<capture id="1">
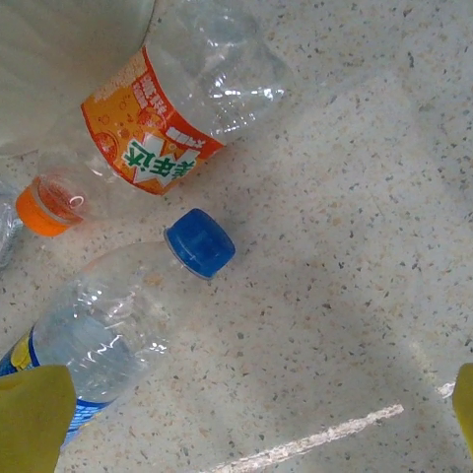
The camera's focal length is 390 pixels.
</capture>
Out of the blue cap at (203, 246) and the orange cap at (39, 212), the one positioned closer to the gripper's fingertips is the blue cap.
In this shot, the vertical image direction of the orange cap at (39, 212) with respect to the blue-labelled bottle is up.
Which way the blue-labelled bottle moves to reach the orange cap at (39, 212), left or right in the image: left.
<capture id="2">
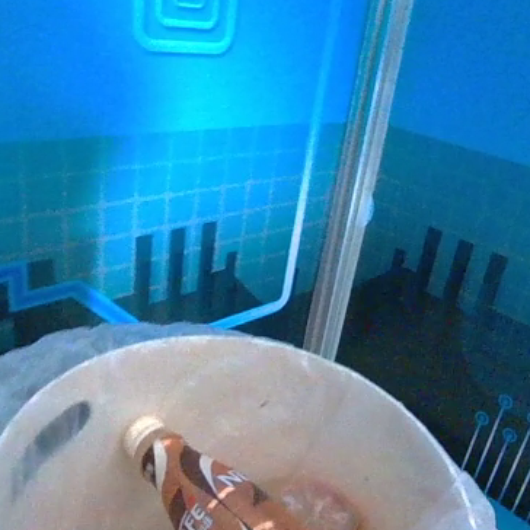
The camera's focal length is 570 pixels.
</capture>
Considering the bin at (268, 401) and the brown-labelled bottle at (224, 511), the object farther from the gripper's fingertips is the bin.
